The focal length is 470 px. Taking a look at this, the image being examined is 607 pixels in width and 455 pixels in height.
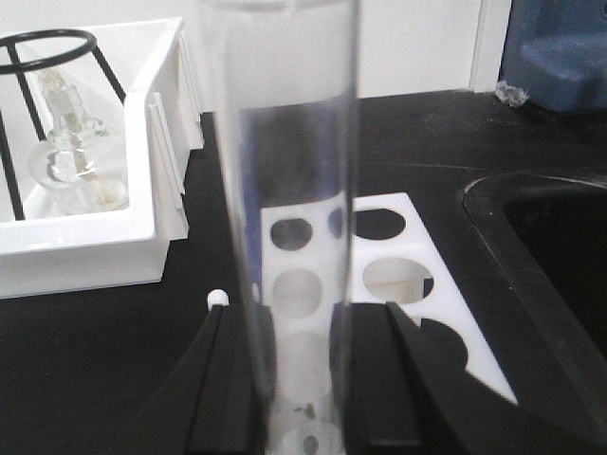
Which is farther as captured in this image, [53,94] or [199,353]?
[53,94]

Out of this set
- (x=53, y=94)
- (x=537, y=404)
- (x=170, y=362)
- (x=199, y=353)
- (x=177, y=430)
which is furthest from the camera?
(x=53, y=94)

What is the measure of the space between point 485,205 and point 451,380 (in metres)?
0.298

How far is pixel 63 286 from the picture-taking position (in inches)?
11.70

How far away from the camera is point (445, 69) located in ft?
1.693

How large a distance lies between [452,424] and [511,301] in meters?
0.232

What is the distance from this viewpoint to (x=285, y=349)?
0.087m

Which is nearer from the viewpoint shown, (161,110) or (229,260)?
(161,110)

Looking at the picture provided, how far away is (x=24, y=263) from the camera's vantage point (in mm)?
280

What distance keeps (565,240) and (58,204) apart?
39.4 cm

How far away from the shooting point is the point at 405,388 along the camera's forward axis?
0.255 ft

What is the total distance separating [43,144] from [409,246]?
279mm

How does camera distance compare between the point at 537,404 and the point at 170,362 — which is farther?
the point at 170,362

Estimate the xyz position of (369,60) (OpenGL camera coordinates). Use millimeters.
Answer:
(70, 166, -504)

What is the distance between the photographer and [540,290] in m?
0.277

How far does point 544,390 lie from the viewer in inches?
8.84

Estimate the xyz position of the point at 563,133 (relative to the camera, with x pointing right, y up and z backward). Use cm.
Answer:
(23.5, 7.4, -42.7)

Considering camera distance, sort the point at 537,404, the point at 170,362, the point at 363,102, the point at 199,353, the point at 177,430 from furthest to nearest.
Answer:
the point at 363,102, the point at 170,362, the point at 537,404, the point at 199,353, the point at 177,430

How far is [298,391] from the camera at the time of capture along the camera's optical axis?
8.8 centimetres

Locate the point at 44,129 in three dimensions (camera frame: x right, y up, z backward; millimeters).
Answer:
(-221, 72, -399)

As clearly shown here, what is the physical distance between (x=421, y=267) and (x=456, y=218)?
19.0cm

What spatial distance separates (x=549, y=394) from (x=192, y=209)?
10.38 inches

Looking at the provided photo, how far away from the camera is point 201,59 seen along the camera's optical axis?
487 millimetres
